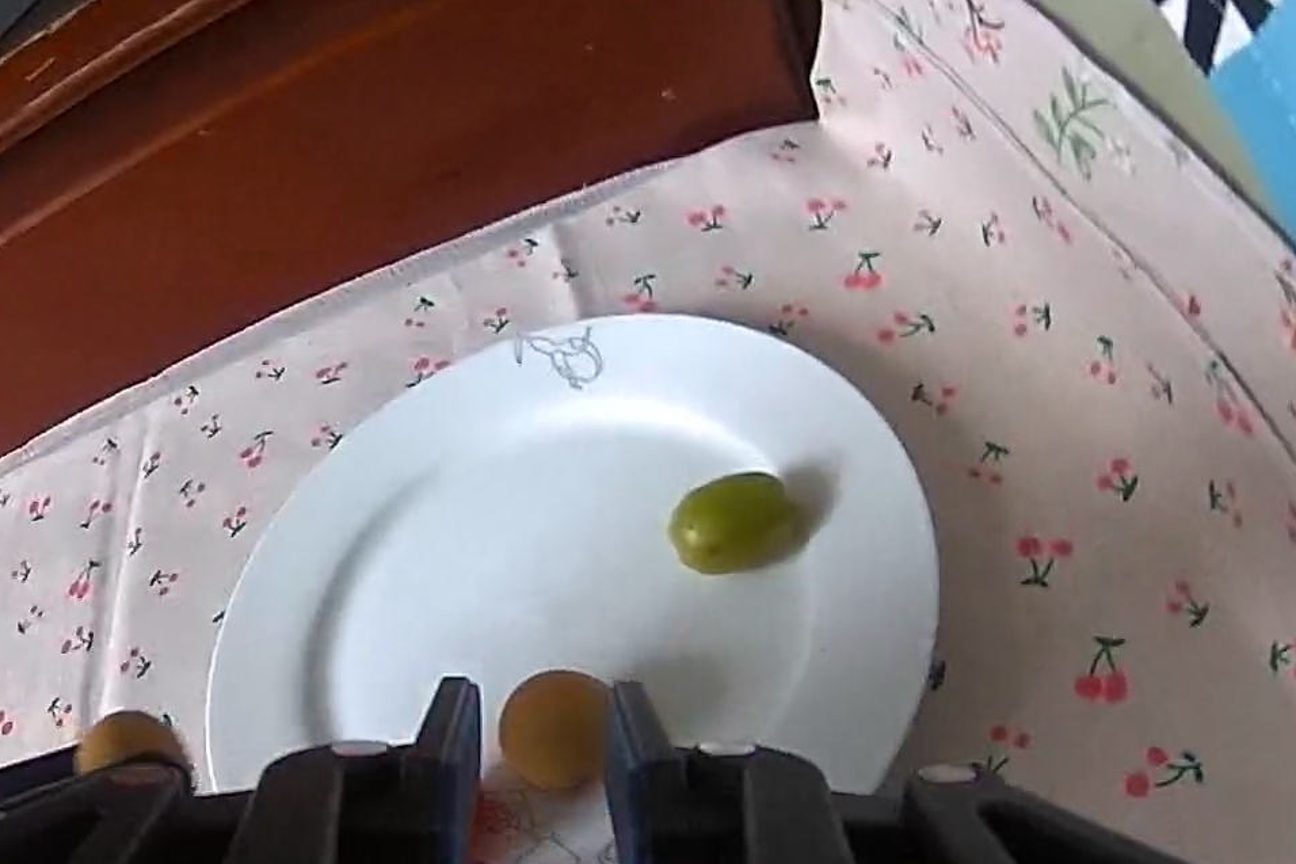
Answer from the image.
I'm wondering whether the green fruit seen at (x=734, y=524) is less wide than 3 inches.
yes
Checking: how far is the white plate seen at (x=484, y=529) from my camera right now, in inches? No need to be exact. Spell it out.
twelve inches
